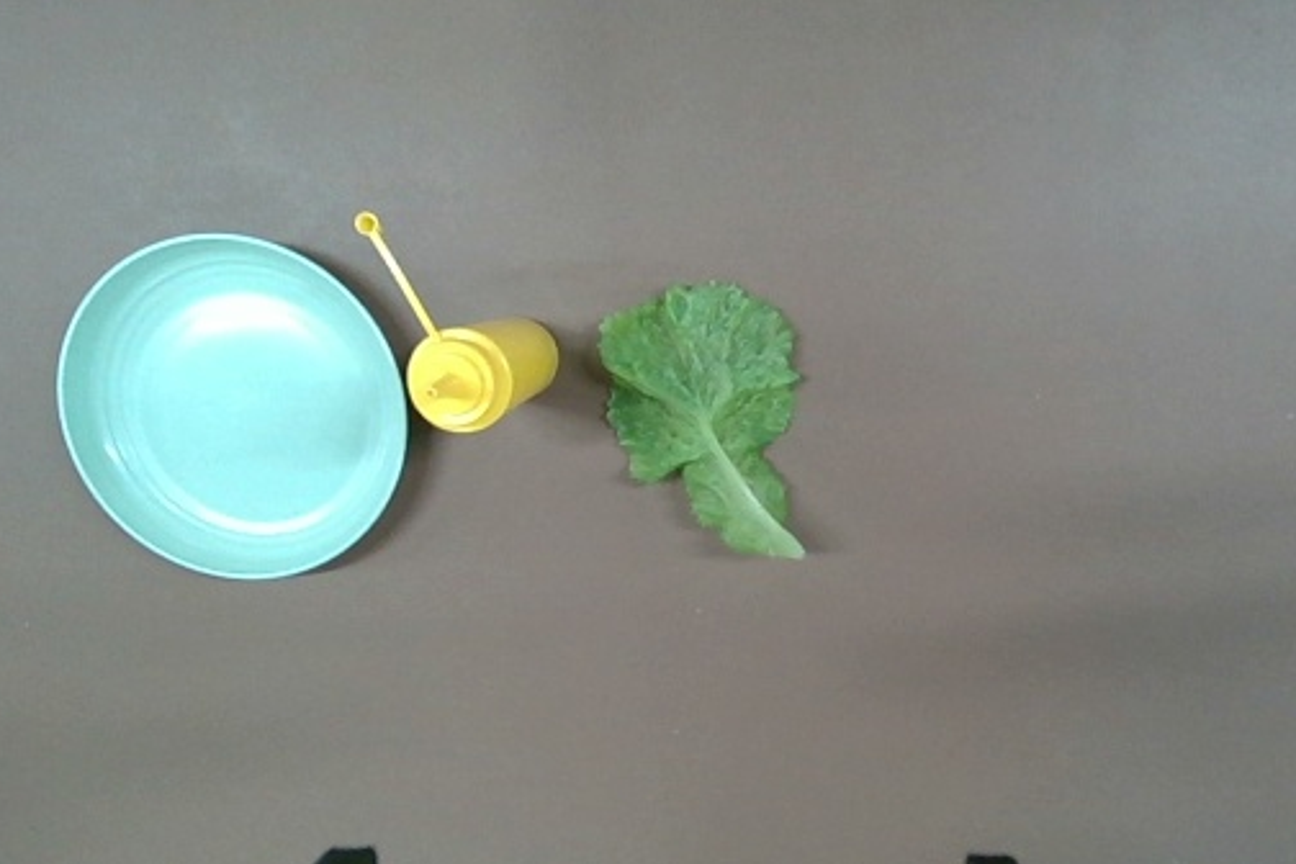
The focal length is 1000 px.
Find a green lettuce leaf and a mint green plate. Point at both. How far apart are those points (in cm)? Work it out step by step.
Green lettuce leaf: pixel (698, 358), depth ≈ 57.4 cm
Mint green plate: pixel (235, 415), depth ≈ 58.7 cm
Gap in the image plane ≈ 27.7 cm
Depth gap = 58.7 − 57.4 = 1.3 cm
Straight-line distance = √(gap in the image plane² + depth gap²) = √(27.7² + 1.3²) = 27.7 cm
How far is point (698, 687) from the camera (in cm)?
63.6
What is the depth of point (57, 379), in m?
0.557
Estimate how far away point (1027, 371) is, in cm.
59.5
